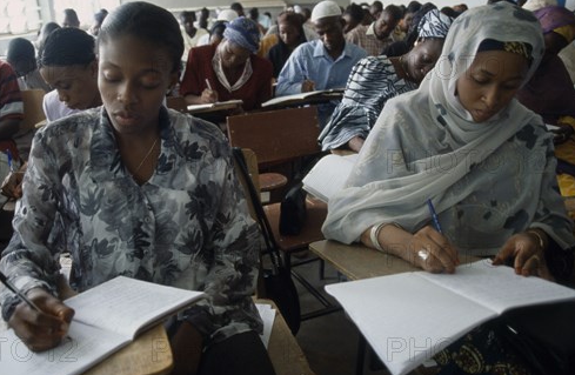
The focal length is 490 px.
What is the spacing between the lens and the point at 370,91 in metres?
2.72

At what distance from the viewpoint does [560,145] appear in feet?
8.97

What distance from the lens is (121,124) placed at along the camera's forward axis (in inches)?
44.7

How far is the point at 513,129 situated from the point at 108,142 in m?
1.18

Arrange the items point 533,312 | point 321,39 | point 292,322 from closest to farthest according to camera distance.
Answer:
point 533,312 → point 292,322 → point 321,39

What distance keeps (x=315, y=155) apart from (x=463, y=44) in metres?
1.67

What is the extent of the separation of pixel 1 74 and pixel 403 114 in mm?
2659

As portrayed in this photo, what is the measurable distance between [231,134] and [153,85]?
1.49m

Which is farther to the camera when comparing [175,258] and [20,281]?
[175,258]

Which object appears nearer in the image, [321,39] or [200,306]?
[200,306]

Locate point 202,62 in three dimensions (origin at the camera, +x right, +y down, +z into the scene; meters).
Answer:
(-0.65, -0.95, 3.76)

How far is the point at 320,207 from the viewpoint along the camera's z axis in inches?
92.9

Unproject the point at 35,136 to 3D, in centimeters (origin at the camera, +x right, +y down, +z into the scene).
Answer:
(-57, -12, 110)

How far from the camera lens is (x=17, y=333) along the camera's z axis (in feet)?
2.83

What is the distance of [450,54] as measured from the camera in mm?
1506

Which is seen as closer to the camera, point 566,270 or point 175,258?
point 175,258

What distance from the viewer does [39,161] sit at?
3.59ft

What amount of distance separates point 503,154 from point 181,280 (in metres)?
1.03

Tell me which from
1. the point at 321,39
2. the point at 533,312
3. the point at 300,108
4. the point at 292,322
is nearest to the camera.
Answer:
the point at 533,312

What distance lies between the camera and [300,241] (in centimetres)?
201

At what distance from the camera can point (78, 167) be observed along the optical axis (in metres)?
1.12

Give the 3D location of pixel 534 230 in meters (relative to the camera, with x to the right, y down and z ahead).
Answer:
(0.69, 0.12, 1.42)

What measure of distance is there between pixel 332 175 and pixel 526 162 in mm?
727
